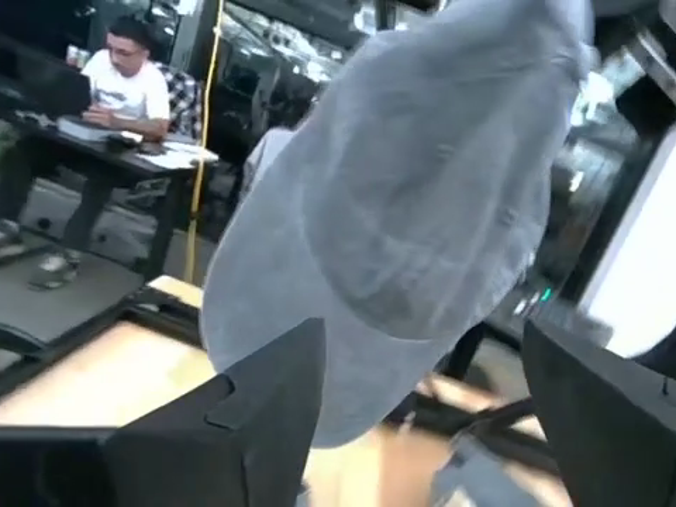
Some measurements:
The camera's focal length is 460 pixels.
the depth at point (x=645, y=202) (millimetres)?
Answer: 2736
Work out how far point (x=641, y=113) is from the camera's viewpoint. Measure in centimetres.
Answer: 28.1
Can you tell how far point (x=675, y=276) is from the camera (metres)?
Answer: 2.660
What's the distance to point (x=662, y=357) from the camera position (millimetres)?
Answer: 578
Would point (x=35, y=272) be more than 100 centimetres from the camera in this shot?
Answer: yep
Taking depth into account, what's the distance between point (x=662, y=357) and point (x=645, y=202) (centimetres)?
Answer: 267.4
